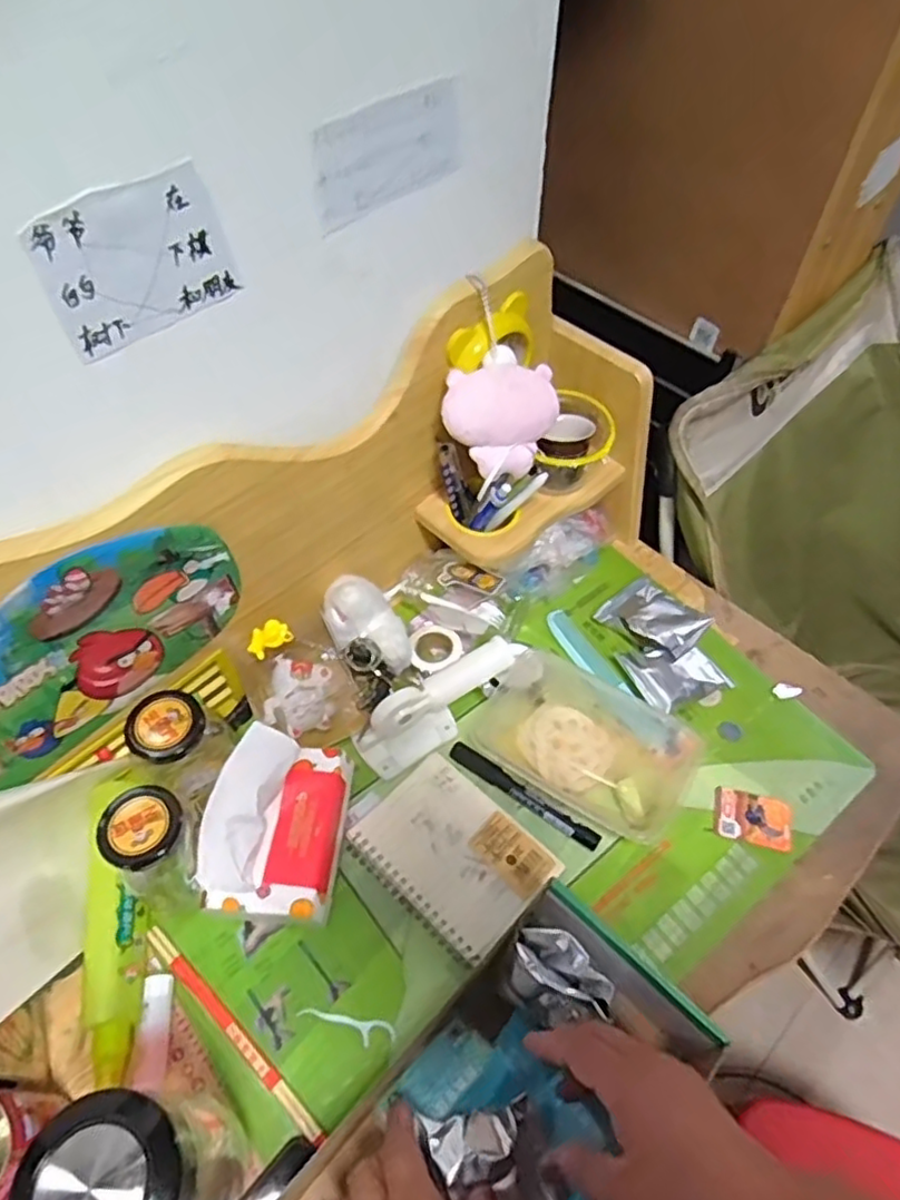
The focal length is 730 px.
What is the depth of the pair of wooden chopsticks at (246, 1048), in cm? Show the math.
Edge pixels: (151, 930), (320, 1143)
Physical span across the line of sight ≈ 19.0 cm
Span in pixels = √((320 - 151)² + (1143 - 930)²) = 272 px
Distance = focal length × physical span / span in pixels = 730 × 19.0 / 272 = 51.0 cm
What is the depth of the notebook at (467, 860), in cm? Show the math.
Edge pixels: (388, 792), (519, 919)
Physical span across the line of sight ≈ 14.3 cm
Span in pixels = √((519 - 388)² + (919 - 792)²) = 182 px
Distance = focal length × physical span / span in pixels = 730 × 14.3 / 182 = 57.4 cm
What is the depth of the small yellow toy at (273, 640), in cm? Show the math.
Edge pixels: (247, 651), (288, 625)
Physical span across the line of sight ≈ 4.0 cm
Span in pixels = √((288 - 247)² + (651 - 625)²) = 49 px
Distance = focal length × physical span / span in pixels = 730 × 4.0 / 49 = 59.6 cm
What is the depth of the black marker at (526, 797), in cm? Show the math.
Edge pixels: (452, 748), (598, 845)
Physical span across the line of sight ≈ 14.3 cm
Span in pixels = √((598 - 452)² + (845 - 748)²) = 175 px
Distance = focal length × physical span / span in pixels = 730 × 14.3 / 175 = 59.7 cm
